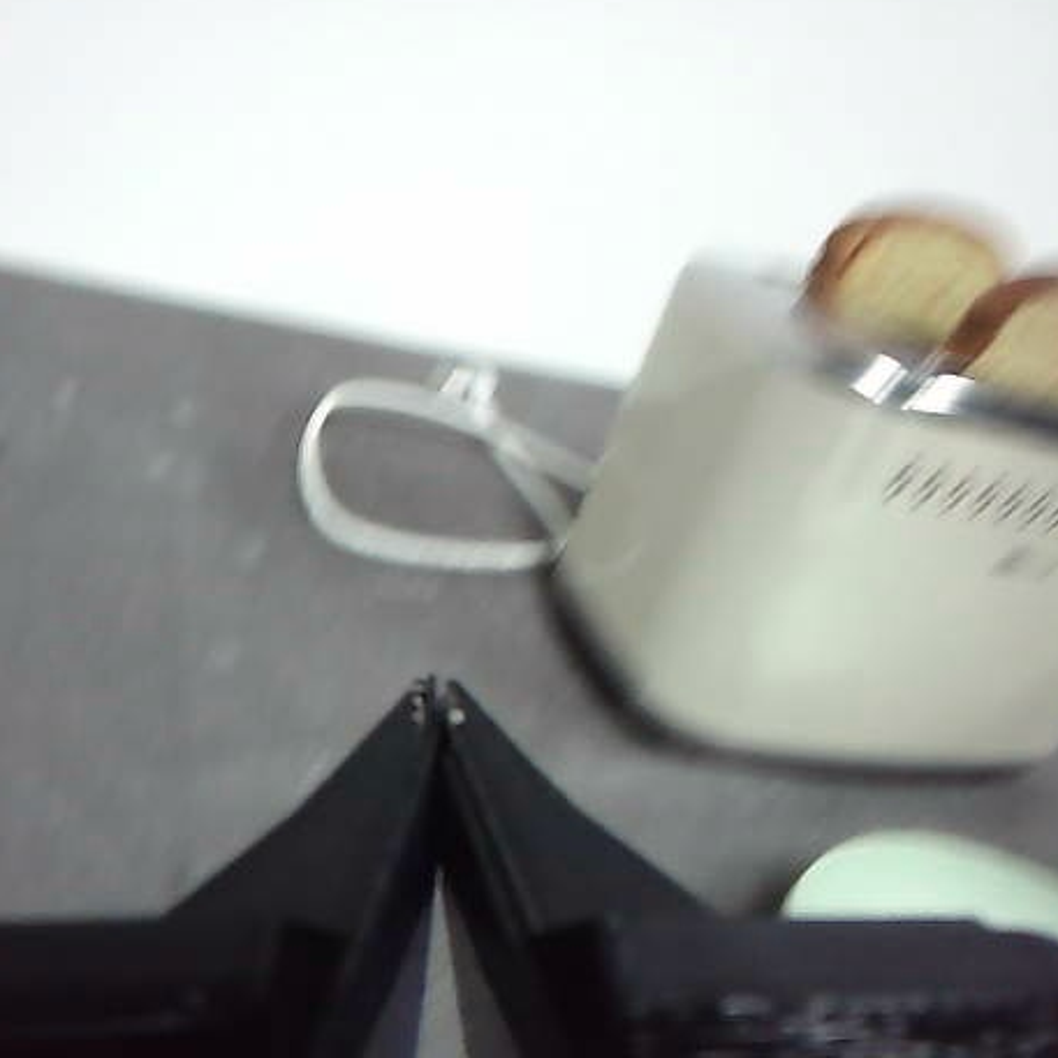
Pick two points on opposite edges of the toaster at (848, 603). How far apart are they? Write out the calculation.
Actual size ≈ 17.1 cm
Opposite edges: (787, 755), (942, 373)
Size in the image = sqrt((942 - 787)^2 + (755 - 373)^2) = 412 px
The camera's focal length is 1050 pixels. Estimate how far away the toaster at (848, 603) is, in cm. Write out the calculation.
Distance = focal length * actual size / size in the image = 1050 * 17.1 / 412 = 43.6 cm
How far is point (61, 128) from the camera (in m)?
0.71
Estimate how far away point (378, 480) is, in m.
0.62
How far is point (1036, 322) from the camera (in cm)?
39.9
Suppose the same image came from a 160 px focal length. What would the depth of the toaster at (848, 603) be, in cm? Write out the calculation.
Distance = focal length * actual size / size in the image = 160 * 17.1 / 412 = 6.6 cm
